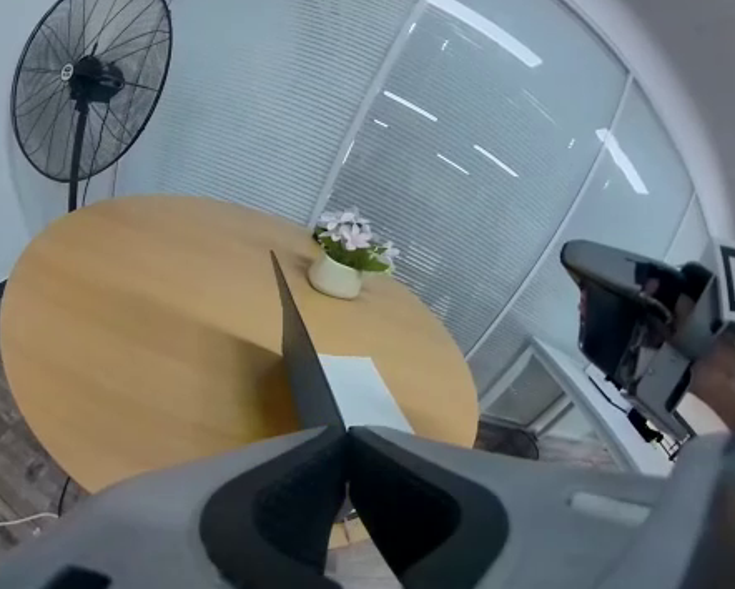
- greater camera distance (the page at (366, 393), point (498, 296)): Point (498, 296)
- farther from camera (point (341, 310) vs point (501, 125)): Point (501, 125)
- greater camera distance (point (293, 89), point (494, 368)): Point (494, 368)
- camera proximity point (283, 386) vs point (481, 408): Point (283, 386)
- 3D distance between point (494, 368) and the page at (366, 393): 147cm
